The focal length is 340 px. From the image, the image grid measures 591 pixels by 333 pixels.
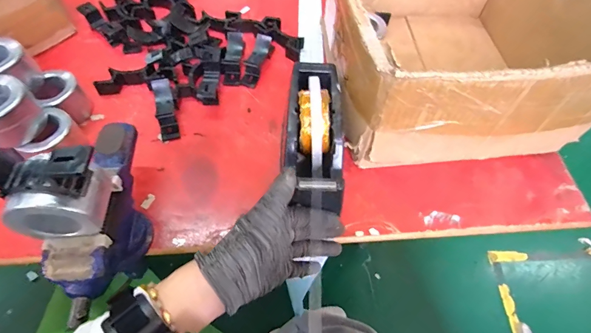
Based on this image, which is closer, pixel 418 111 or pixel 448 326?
pixel 418 111

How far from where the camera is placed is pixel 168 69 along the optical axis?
20.95 inches

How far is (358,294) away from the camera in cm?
113.9

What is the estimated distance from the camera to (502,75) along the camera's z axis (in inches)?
12.70

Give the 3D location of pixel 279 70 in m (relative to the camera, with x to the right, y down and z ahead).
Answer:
(-0.026, -0.157, 0.561)

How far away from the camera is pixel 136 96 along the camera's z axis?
0.535 meters

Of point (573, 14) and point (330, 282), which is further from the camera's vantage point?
point (330, 282)

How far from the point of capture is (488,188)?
462 millimetres

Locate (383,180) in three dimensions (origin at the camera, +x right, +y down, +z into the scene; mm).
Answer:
(120, 19, 468)

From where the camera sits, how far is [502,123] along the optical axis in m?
0.377

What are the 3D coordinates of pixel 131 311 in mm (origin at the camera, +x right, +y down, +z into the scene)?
(-128, 113, 267)

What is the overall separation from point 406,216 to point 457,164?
11.6 centimetres

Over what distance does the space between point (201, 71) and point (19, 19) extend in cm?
27.2

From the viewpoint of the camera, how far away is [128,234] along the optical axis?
14.88 inches

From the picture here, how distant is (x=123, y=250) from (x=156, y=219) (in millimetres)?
61

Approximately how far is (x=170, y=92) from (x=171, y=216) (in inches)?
7.28

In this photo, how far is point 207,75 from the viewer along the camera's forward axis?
53.1 centimetres

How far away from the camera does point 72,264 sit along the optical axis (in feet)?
0.982

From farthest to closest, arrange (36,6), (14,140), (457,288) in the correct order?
(457,288) > (36,6) > (14,140)

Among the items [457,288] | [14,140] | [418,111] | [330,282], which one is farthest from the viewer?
[457,288]

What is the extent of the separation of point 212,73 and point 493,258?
1157 mm

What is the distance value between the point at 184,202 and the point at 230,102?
17.7 centimetres

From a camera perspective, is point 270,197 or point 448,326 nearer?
point 270,197
